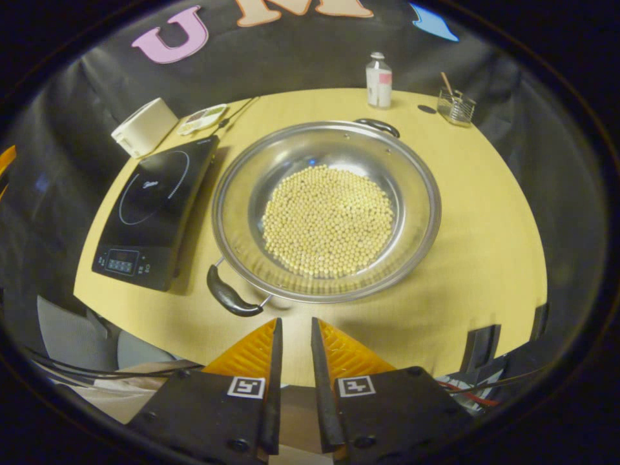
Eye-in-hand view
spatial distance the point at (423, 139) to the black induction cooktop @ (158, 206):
0.543 metres
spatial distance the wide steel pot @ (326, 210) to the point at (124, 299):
0.453 metres
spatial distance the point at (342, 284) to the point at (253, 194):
0.194 metres
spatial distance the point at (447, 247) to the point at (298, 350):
0.256 metres
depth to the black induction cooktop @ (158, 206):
0.301 metres
